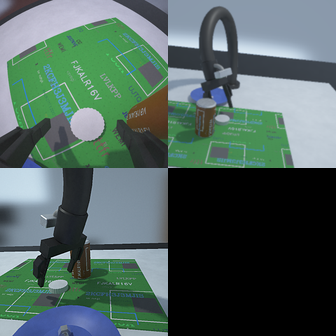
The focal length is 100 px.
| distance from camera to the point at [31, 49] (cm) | 25 |
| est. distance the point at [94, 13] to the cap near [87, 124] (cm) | 37 |
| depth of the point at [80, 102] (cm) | 19 |
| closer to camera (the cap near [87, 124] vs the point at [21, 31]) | cap near [87, 124] |
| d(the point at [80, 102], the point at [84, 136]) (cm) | 6 |
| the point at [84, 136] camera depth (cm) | 15 |
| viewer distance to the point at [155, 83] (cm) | 20 |
